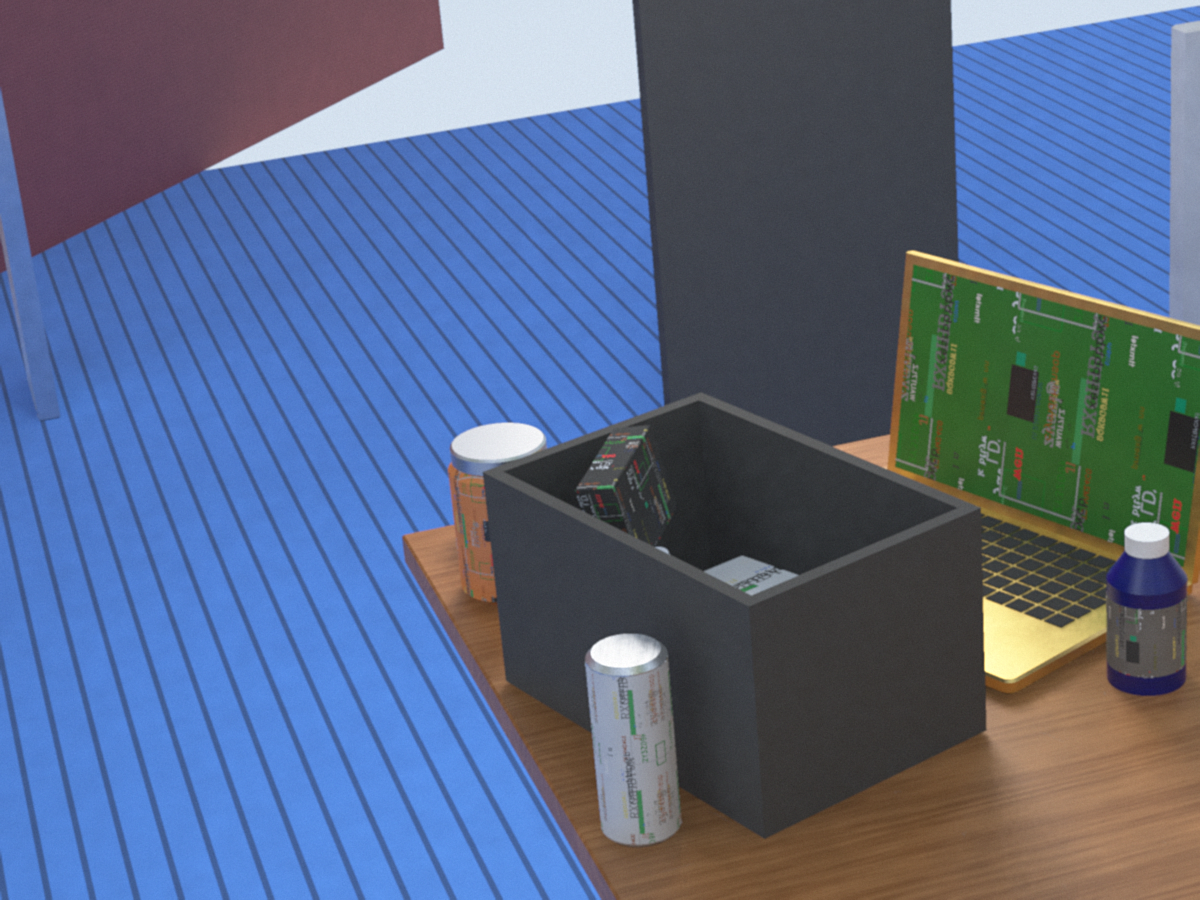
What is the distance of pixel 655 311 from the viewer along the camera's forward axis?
5.095 m

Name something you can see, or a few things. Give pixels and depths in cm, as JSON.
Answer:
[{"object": "laptop", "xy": [1046, 445], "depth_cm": 197.1}, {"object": "bottle", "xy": [1146, 615], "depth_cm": 173.5}]

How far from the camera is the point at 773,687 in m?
1.593

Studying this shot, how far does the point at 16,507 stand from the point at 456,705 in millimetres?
1185

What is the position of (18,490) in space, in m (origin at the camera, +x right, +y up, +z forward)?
(-1.051, -0.073, 4.516)

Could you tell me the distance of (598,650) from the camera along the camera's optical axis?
5.266ft

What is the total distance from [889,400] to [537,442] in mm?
2367

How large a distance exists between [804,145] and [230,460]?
1.245 metres

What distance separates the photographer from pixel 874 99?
404.0cm

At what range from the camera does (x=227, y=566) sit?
4145mm

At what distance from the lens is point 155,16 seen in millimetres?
6073

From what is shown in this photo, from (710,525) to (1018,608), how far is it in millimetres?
241

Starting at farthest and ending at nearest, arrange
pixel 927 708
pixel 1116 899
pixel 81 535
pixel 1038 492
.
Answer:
pixel 81 535 → pixel 1038 492 → pixel 927 708 → pixel 1116 899

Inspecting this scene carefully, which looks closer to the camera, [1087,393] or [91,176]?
[1087,393]

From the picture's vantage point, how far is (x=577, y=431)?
4550 millimetres

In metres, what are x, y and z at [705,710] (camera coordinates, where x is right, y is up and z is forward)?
(0.069, -0.171, 1.639)

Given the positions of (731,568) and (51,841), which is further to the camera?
(51,841)

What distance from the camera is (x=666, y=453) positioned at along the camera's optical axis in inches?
73.75
